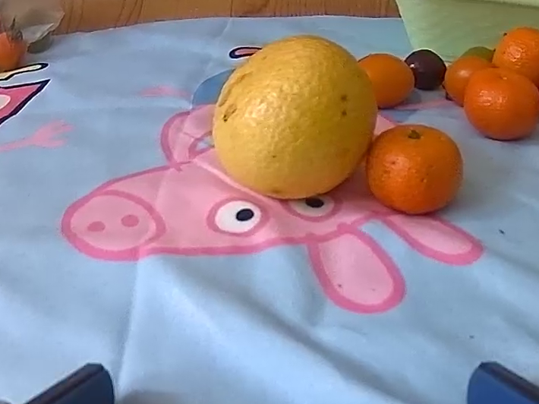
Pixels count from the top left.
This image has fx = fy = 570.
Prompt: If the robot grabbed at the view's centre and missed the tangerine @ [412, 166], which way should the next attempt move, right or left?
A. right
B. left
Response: A. right

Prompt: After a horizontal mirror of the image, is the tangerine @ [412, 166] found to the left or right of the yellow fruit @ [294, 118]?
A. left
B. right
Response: A. left

